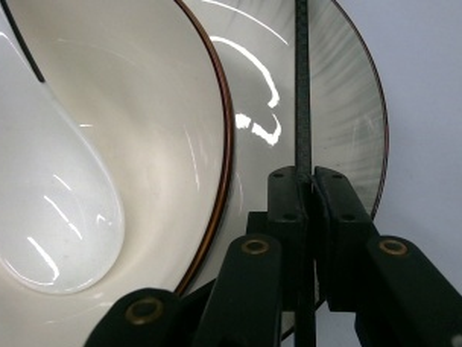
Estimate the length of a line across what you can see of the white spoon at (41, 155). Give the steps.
Actual span ≈ 7.8 cm
Endpoints: (18, 43), (70, 292)
Span in pixels = √((70 − 18)² + (292 − 43)²) = 254 px
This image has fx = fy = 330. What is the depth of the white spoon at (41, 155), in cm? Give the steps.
Distance from the camera = focal length × actual span ÷ span in pixels = 330 × 7.8 ÷ 254 = 10.1 cm
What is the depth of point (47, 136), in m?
0.10
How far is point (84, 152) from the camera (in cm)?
10.7
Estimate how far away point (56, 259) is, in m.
0.11
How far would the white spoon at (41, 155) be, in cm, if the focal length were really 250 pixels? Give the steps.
Distance from the camera = focal length × actual span ÷ span in pixels = 250 × 7.8 ÷ 254 = 7.7 cm
